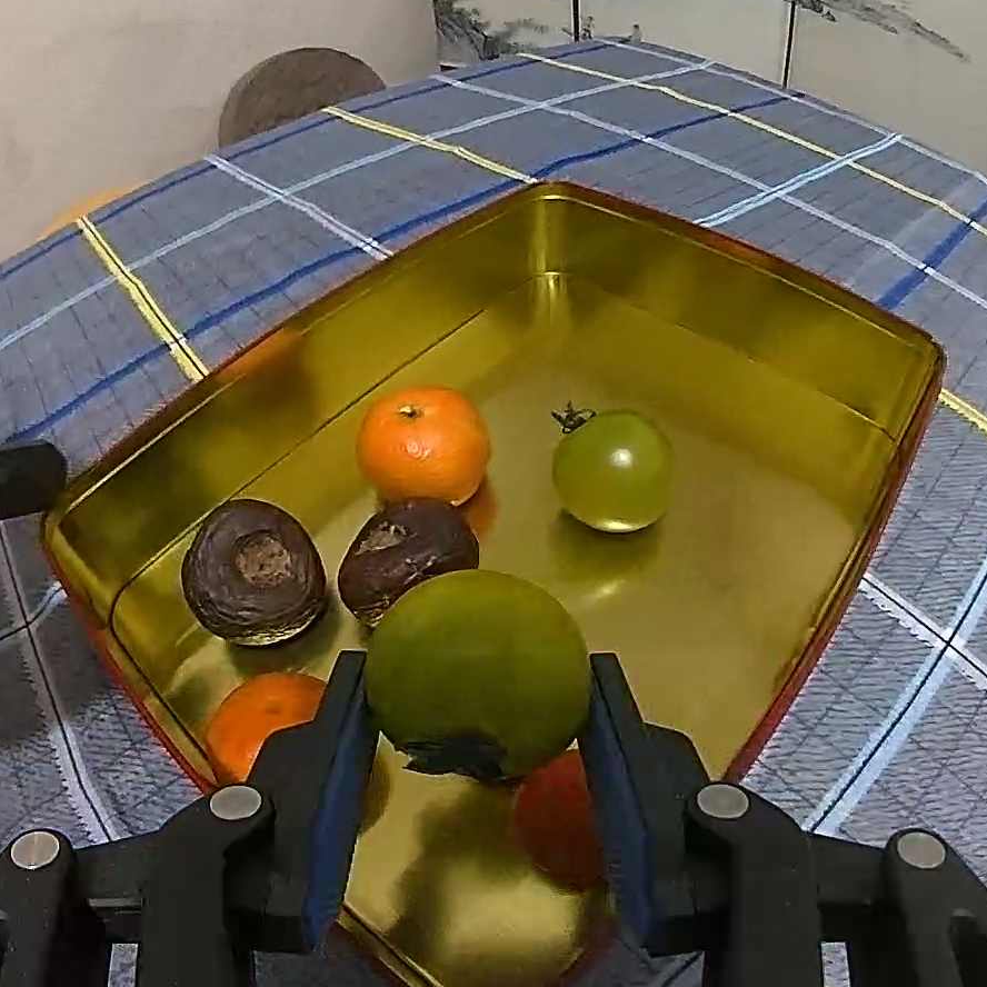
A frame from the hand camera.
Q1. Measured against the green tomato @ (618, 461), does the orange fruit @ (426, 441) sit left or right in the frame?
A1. Left

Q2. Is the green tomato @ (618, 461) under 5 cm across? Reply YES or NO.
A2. YES

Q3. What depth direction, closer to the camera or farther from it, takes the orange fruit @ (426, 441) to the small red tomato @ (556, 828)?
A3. Closer

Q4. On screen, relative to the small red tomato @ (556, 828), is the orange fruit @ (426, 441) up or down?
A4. Up

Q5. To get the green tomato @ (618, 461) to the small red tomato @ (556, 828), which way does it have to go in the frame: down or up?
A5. Down

